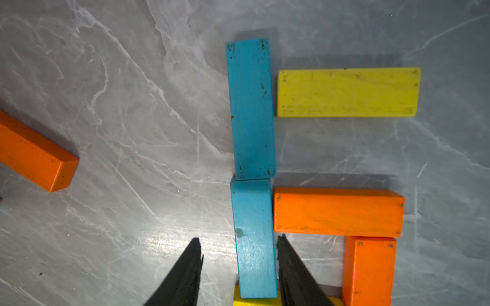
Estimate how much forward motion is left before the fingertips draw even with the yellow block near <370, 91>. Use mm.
55

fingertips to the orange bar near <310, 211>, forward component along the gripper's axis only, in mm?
32

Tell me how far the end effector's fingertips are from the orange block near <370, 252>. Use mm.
103

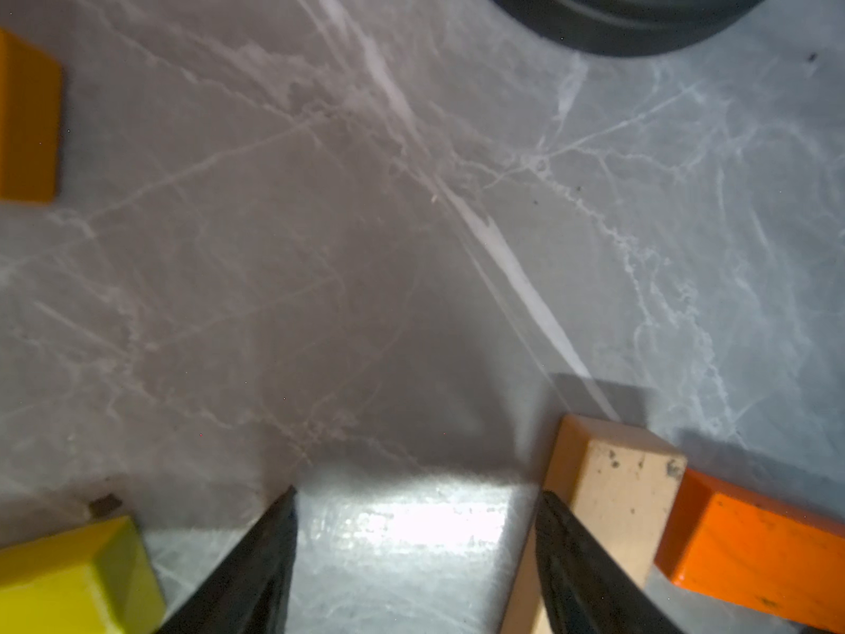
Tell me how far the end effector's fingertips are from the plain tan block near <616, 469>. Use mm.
52

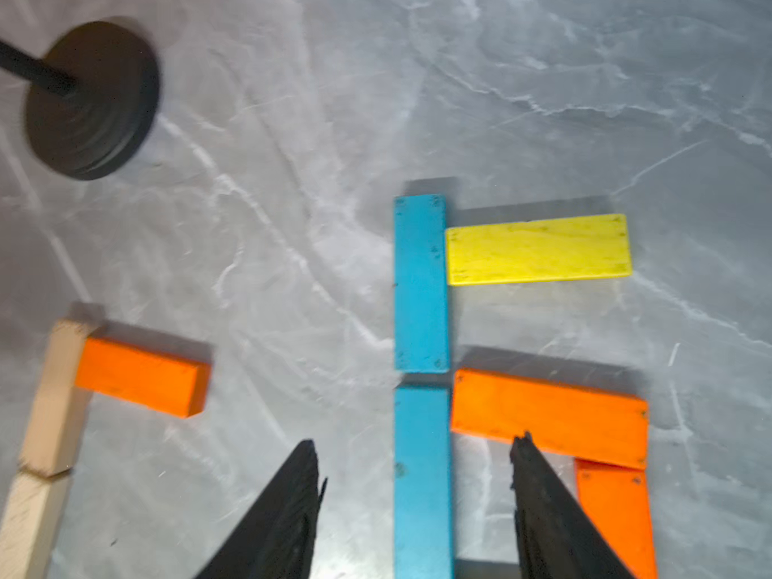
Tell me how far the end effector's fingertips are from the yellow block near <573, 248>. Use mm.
135

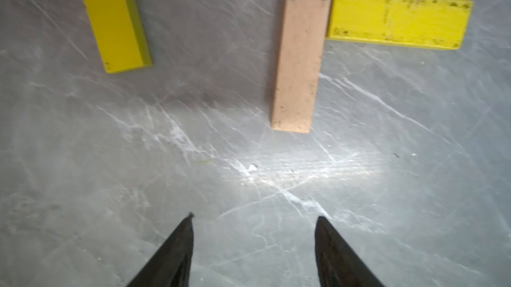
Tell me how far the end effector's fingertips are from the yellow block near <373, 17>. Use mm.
140

